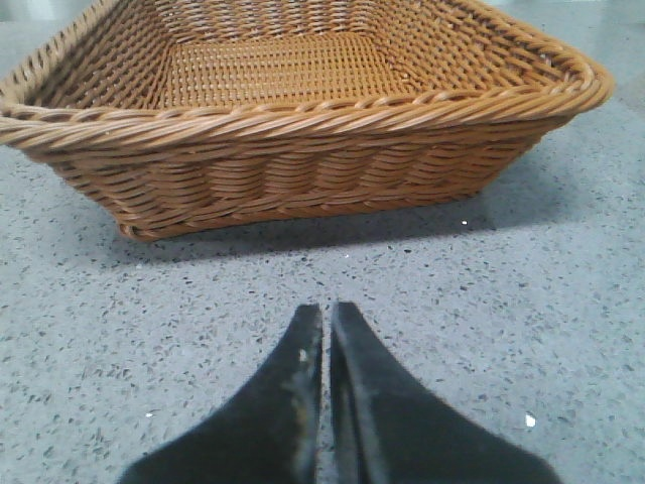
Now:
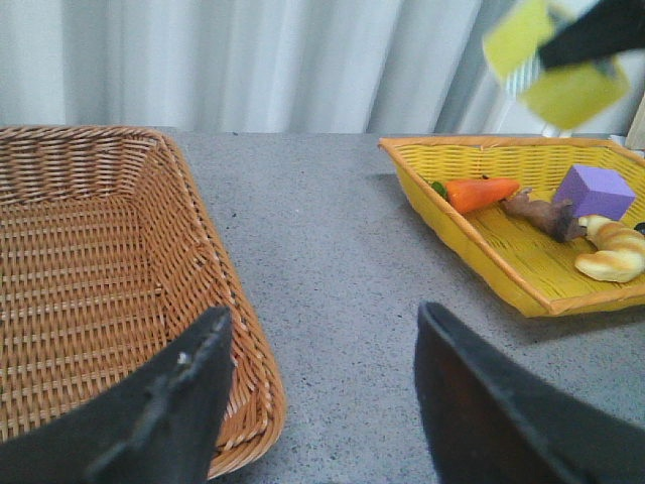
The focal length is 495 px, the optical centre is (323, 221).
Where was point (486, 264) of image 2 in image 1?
out of view
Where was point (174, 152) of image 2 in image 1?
out of view
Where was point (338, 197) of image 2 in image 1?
[593, 39]
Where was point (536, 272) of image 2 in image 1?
out of view
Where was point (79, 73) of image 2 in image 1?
out of view
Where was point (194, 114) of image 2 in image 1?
out of view
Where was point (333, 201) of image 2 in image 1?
[587, 41]
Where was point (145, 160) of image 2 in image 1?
out of view
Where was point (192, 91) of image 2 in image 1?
out of view
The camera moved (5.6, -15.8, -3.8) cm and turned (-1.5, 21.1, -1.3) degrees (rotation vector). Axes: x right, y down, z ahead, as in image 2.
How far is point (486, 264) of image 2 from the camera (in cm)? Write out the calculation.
Same point in image 1: out of view, so can't triangulate
Depth ≈ 45.3 cm
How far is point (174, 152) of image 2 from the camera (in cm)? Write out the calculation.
Same point in image 1: out of view, so can't triangulate
Depth ≈ 44.2 cm
